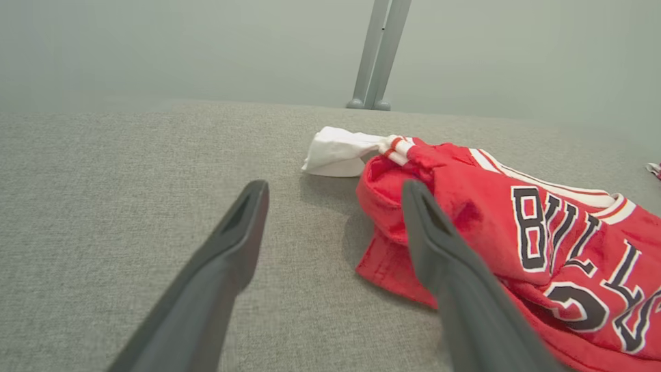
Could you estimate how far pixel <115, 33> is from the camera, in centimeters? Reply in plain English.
I'd estimate 55.4 cm.

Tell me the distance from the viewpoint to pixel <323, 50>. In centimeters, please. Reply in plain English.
It's roughly 65.8 cm from the lens.

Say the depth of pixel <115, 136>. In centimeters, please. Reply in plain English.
Approximately 27.8 cm.

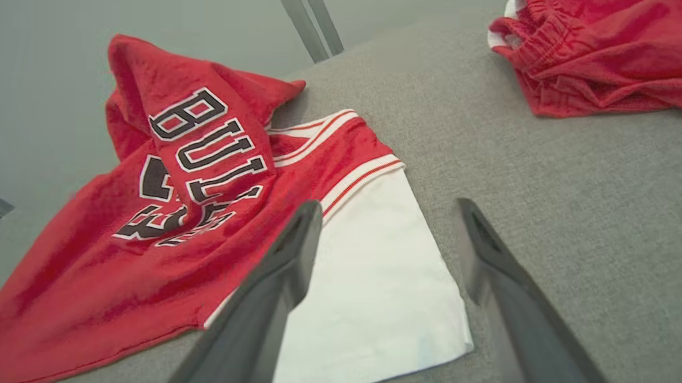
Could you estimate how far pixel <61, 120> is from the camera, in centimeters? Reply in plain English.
I'd estimate 81.5 cm.

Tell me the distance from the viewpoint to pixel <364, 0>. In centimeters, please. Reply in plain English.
It's roughly 66.2 cm from the lens.

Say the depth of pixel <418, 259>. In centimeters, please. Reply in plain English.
Approximately 18.4 cm.

